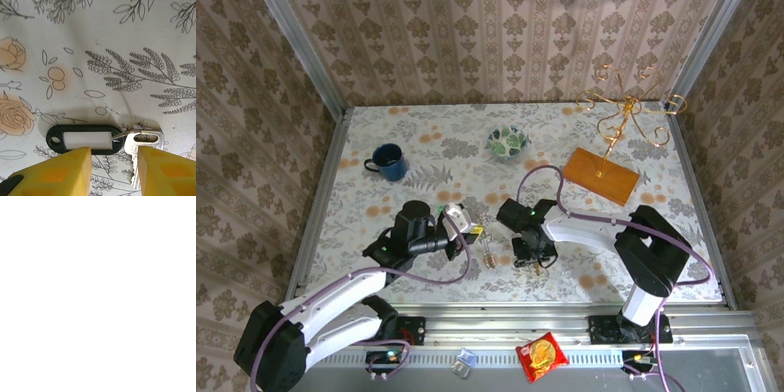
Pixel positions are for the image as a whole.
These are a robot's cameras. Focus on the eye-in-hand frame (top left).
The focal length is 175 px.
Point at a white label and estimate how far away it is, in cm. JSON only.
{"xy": [85, 139], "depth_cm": 10.8}
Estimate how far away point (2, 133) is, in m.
0.110
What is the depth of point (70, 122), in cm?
10.6
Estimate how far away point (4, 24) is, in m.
0.084
